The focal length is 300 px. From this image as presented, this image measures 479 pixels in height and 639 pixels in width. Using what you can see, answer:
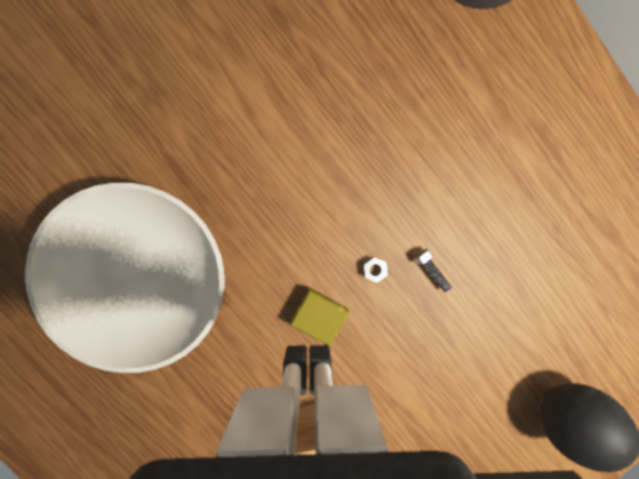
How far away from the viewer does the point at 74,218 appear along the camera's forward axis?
20.5 centimetres

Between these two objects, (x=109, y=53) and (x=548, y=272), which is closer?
(x=109, y=53)

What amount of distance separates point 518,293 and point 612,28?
30.1 cm

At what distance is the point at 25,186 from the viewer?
0.22m

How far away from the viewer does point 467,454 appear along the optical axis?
253mm

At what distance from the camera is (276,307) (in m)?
0.23

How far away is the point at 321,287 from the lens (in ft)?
0.77

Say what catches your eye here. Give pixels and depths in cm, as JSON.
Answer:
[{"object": "ball", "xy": [589, 427], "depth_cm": 20.4}, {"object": "bolt", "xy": [432, 268], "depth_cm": 23.0}, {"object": "nut", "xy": [380, 273], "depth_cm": 23.2}, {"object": "block", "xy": [318, 316], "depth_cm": 22.2}, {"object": "bowl", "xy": [124, 277], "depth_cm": 22.3}]

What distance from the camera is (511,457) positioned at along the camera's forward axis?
25.5 centimetres

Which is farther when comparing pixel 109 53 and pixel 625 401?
pixel 625 401

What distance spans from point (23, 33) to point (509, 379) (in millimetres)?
452

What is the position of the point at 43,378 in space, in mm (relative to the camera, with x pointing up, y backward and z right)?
(-106, -229, -211)

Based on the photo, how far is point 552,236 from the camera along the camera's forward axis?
0.24 meters

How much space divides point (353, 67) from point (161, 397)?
11.53 inches

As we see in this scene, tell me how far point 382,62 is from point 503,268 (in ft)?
0.61

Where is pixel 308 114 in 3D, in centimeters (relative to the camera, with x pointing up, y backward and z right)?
(9.4, -22.6, -0.8)

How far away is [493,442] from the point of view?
25.3 centimetres
